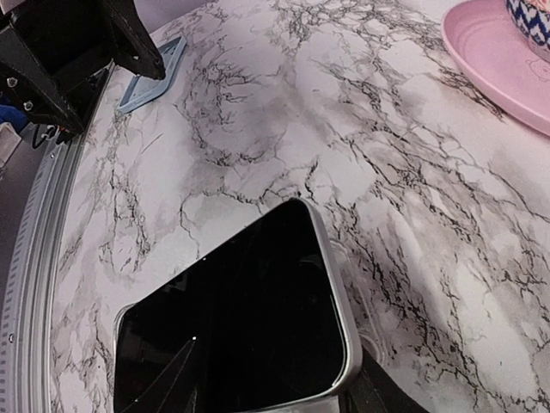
lateral move to align with the pink plate at (485,45):
18.8 cm right.
claw tip to the phone at (262,305) distance:
1.9 cm.
the pink plate at (485,45) z distance from camera:
18.2 cm.
